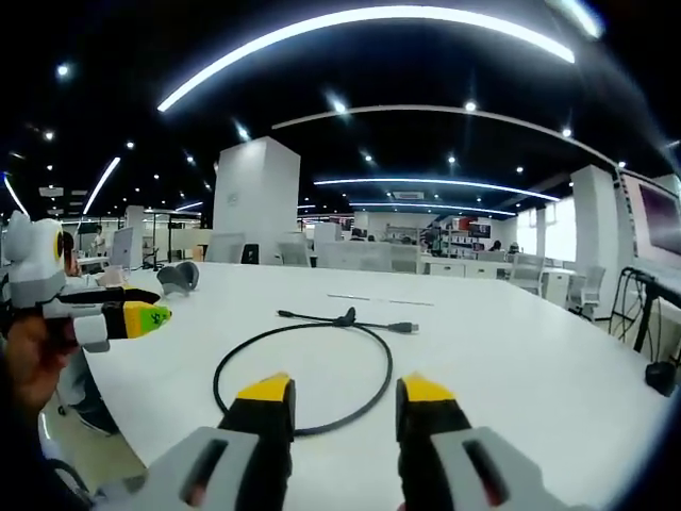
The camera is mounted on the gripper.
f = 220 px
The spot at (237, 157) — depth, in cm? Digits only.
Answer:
278.0
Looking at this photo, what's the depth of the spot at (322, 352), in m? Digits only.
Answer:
0.285
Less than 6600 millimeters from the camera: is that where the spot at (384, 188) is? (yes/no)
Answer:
Yes.
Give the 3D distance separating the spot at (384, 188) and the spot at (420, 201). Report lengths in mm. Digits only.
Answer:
968
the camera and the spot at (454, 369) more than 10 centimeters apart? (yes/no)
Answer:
Yes.
